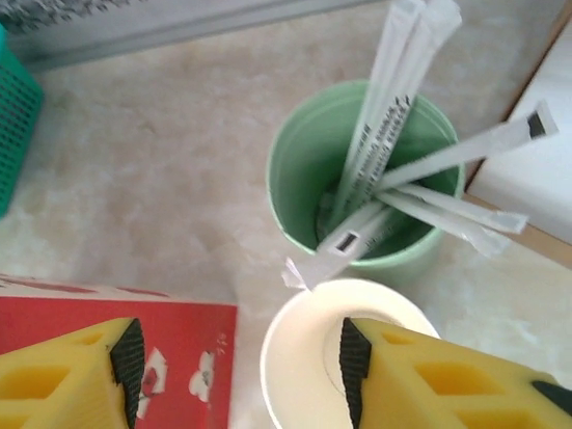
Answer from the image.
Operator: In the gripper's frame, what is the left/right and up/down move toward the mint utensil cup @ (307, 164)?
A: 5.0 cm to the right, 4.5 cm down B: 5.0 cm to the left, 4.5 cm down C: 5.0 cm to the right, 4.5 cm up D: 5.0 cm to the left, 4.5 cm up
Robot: A: 5.0 cm to the right, 4.5 cm down
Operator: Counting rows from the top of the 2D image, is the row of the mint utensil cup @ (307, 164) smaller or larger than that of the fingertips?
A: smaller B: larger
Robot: A: smaller
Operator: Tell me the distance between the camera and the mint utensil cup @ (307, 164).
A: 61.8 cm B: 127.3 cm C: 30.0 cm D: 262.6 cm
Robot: C: 30.0 cm
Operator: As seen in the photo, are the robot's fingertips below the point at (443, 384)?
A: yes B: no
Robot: B: no
